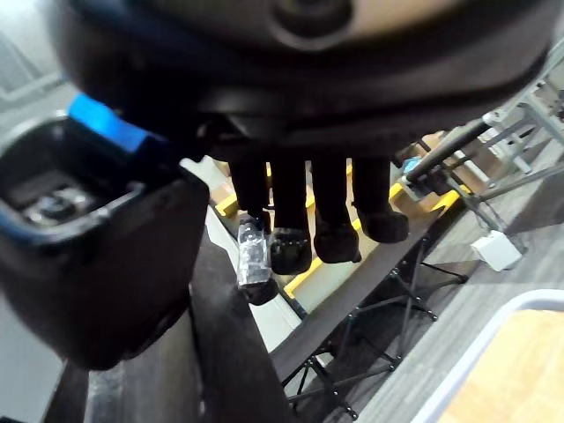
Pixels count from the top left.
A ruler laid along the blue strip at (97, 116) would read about 16 mm.
